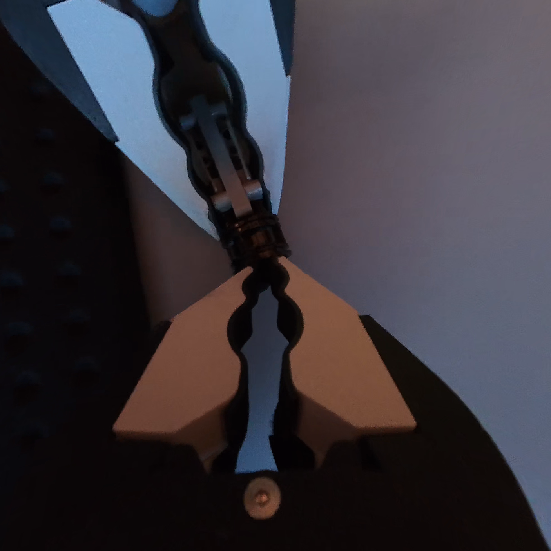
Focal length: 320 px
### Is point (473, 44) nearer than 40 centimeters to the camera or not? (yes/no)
yes

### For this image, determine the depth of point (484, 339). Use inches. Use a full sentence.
The camera sees point (484, 339) at a depth of 7.1 inches.

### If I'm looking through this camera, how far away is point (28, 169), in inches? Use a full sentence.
Seen from the camera, point (28, 169) lies at a depth of 5.5 inches.

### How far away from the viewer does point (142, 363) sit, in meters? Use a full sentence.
The z-distance from the camera to point (142, 363) is 0.078 meters.

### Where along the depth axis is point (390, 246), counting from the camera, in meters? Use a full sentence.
Looking through the camera, point (390, 246) is about 0.179 meters away.

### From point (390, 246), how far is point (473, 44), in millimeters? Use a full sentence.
distance from point (390, 246) to point (473, 44) is roughly 138 millimeters

